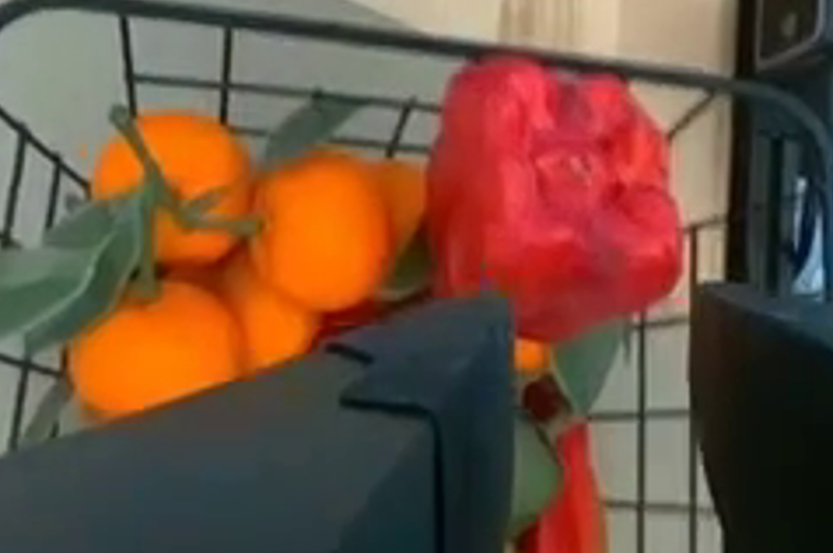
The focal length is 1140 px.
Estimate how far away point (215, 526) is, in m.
0.047
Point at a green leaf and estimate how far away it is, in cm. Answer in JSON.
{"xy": [313, 124], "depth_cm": 31.0}
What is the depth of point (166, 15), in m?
0.275
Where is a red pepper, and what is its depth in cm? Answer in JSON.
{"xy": [554, 218], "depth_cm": 27.5}
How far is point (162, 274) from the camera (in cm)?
30.5
